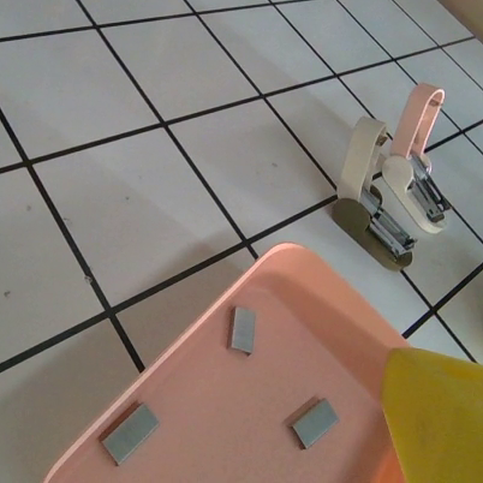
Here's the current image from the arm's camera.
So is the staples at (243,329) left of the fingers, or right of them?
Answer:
right
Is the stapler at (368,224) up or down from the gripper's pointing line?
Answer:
down
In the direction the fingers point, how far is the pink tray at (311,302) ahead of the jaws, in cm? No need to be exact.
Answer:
15
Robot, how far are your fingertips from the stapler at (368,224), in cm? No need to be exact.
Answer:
26
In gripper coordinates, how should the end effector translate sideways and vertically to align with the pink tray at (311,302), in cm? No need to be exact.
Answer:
right by 8, down by 10
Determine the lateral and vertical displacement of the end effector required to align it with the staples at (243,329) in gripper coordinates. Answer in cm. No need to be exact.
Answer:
right by 3, down by 11
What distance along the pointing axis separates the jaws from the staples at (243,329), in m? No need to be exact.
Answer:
0.13
